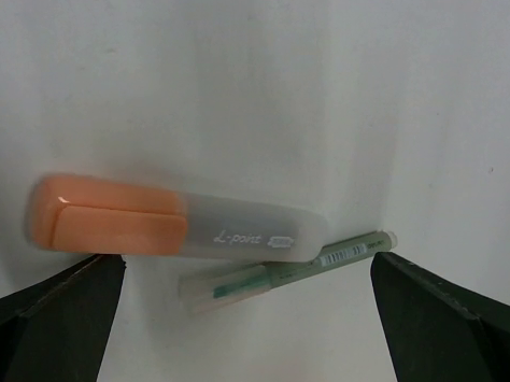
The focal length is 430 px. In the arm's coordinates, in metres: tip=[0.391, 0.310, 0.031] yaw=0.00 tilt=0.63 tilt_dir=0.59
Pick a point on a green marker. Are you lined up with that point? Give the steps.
Green marker: pixel (210, 289)
Spot straight below the gripper: (220, 235)
Offset right in the picture ~ -0.004 m
Offset up in the picture ~ -0.031 m
Picture right, in the arm's axes = (cos(yaw), sin(yaw)) = (cos(0.00), sin(0.00)) = (1.000, 0.000)
Picture up, in the arm's axes = (-sin(yaw), cos(yaw)) = (0.000, 1.000)
Move = offset right * picture right + offset up * picture up = -0.004 * (1.000, 0.000) + (-0.031) * (0.000, 1.000) = (-0.004, -0.031) m
New position = tip + move = (0.391, 0.310) + (-0.004, -0.031) = (0.387, 0.279) m
Length of the move = sqrt((-0.004)**2 + (-0.031)**2) = 0.031 m
Lined up (within 0.02 m)? 0.031 >= 0.02, so no
